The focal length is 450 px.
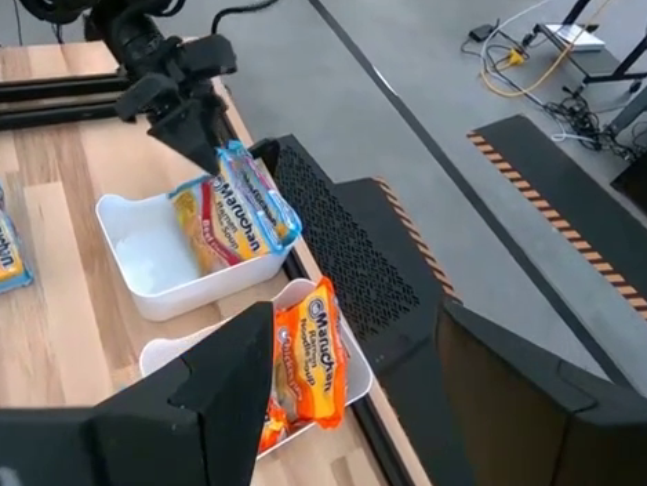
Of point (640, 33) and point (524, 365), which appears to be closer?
point (524, 365)

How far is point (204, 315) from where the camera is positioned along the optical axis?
520 millimetres

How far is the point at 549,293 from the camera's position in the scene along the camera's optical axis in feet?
5.862

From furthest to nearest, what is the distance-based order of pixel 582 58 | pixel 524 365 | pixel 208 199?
pixel 582 58 → pixel 208 199 → pixel 524 365

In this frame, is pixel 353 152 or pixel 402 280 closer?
pixel 402 280

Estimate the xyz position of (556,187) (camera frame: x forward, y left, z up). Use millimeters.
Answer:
(2182, -1135, 273)

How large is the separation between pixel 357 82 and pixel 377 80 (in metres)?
0.113

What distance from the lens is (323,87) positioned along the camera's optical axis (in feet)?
7.116

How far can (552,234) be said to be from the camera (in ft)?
6.534

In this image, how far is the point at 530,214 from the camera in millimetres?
2028

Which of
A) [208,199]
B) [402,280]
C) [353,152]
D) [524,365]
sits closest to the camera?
[524,365]

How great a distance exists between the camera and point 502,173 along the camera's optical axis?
7.047 ft

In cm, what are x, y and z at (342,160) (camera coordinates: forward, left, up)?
(191.5, -8.2, 35.2)

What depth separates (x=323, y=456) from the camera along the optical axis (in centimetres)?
46.5

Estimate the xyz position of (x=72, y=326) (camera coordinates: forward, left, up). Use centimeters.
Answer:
(47.2, 27.1, -9.0)

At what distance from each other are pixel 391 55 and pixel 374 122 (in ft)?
1.986

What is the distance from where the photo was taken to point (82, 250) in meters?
0.523

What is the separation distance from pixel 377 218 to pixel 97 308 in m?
1.351

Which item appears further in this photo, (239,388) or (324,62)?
(324,62)

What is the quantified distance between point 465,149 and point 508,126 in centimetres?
39.1

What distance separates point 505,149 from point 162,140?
2.127 metres

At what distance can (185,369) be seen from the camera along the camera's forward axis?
70 millimetres

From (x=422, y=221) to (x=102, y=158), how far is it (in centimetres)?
142.2
